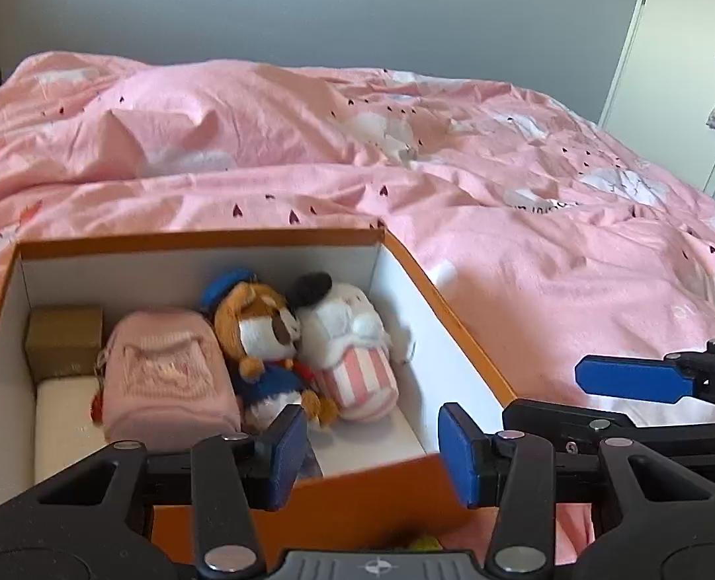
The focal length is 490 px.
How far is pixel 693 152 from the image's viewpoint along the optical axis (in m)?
1.902

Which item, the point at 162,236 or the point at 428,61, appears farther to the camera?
the point at 428,61

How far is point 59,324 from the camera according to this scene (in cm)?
31.2

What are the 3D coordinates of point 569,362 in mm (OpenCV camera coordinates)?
(165, 56, 358)

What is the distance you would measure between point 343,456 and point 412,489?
12.0 centimetres

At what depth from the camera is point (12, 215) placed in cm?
46.7

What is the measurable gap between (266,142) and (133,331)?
1.333 ft

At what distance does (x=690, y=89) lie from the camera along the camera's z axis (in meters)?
1.848

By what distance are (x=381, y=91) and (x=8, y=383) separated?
3.486 ft

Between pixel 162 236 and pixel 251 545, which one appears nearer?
pixel 251 545

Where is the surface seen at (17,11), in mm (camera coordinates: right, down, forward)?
(-1387, -1129, 1405)

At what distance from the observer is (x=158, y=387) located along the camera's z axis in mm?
298

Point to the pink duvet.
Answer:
(541,226)

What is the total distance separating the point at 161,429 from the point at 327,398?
4.91 inches

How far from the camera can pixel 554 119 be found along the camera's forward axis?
126.8 centimetres

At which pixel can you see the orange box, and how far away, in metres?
(356, 501), 0.225 metres

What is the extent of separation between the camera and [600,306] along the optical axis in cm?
40.6

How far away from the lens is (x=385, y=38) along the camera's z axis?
196.5 cm
